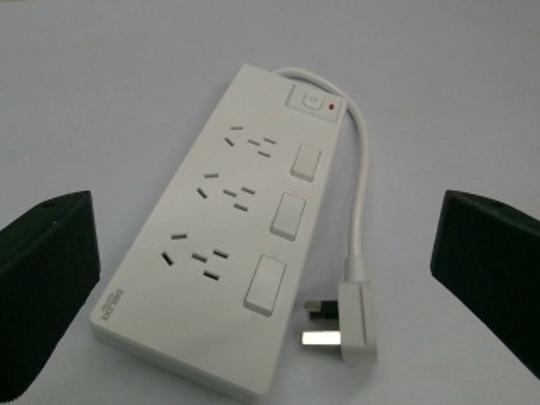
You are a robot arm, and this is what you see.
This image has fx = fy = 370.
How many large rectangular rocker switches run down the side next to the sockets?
Three switches
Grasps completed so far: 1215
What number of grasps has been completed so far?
1215 grasps have been completed so far.
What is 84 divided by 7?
12
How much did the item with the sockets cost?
I can't tell its price from the photo.
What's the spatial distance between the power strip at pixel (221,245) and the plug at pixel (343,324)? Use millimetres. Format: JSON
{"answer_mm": 70}
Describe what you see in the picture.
A white power strip with its cord and plug lies on a pale surface, with a dark gripper finger on each side of the view.
